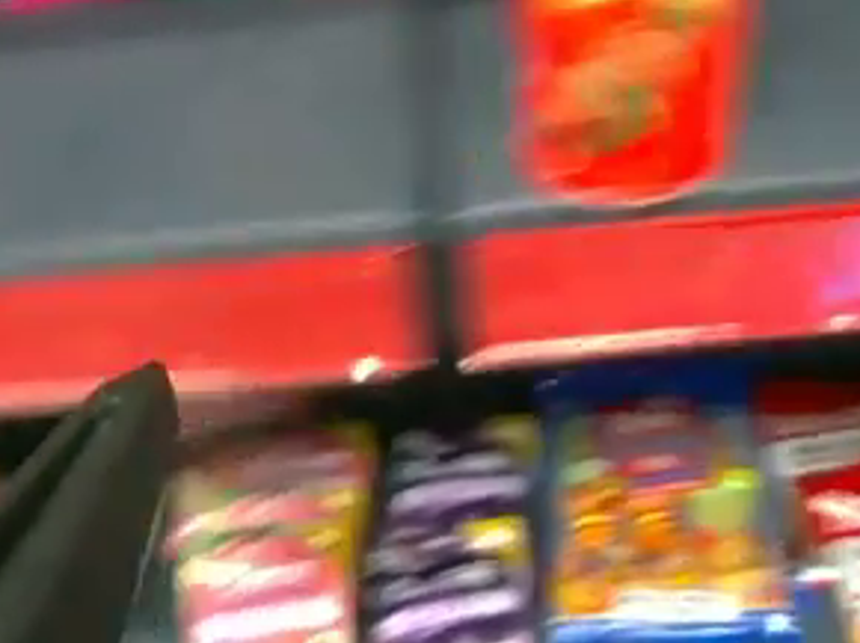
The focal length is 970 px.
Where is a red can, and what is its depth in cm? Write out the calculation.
Position in the image: (630, 31)
Endpoints: (526, 50), (745, 50)
Apparent size = 745 - 526 = 219 px
Actual size: about 6.1 cm
Distance from the camera = focal length * actual size / apparent size = 970 * 6.1 / 219 = 27.0 cm
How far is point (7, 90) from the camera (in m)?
0.37
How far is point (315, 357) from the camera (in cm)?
30.3
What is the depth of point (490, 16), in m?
0.38
